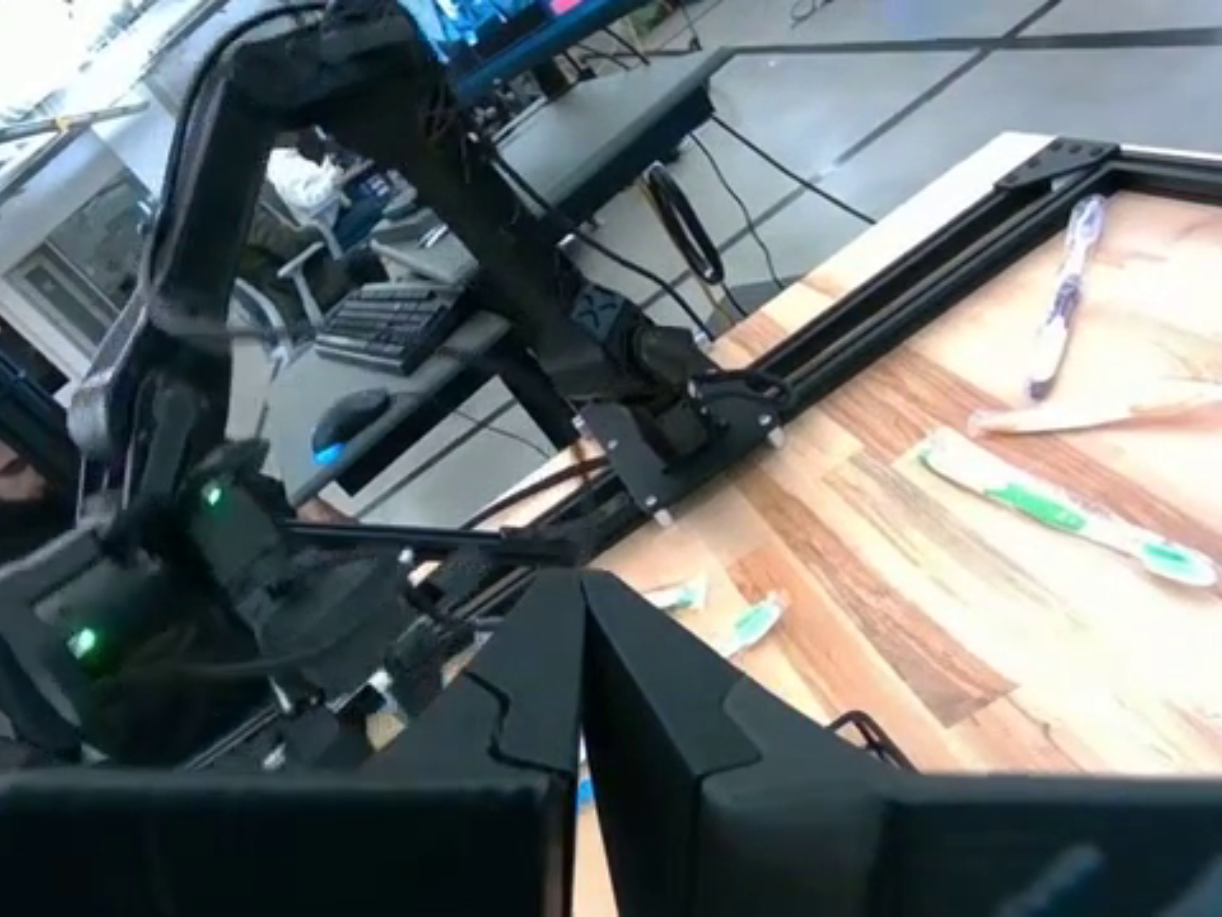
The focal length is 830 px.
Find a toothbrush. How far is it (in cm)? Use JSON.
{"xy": [948, 457], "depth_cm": 52.6}
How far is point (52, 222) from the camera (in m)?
4.595
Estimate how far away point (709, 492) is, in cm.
65.1
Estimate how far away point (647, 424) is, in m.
0.655
